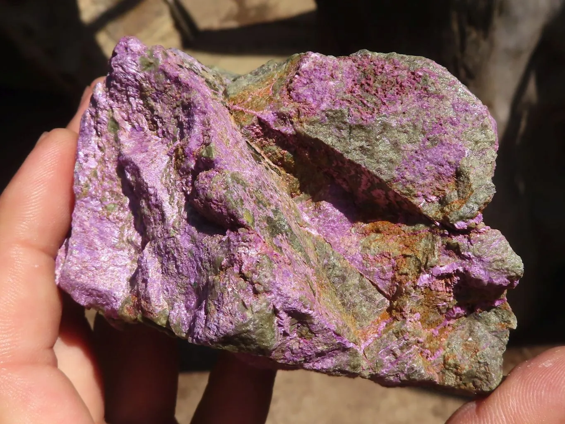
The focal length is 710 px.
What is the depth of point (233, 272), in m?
0.139
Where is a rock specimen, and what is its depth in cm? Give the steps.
Location: (297, 214)
Edges: (77, 160), (521, 272)
Span in the image = √((521 − 77)² + (272 − 160)²) = 458 px
Actual span ≈ 10.0 cm
Depth = focal length × actual span ÷ span in the image = 710 × 10.0 ÷ 458 = 15.5 cm
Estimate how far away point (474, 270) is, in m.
0.150
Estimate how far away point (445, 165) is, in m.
0.151
